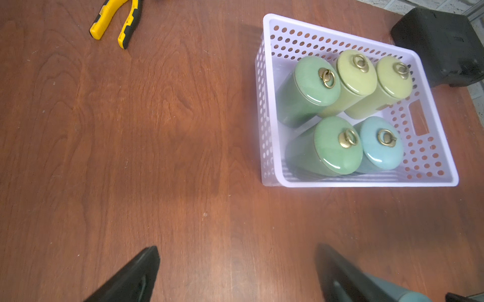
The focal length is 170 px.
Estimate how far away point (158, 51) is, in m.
0.294
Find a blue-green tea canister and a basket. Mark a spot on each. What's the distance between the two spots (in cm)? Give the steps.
Blue-green tea canister: at (382, 143), depth ≈ 24.1 cm
Basket: at (293, 39), depth ≈ 31.1 cm
Difference in the image plane ≈ 21.1 cm
Depth difference = 31.1 − 24.1 = 7.0 cm
Total distance = √(difference in the image plane² + depth difference²) = √(21.1² + 7.0²) = 22.2 cm
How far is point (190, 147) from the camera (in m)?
0.269
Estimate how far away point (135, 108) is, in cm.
26.3
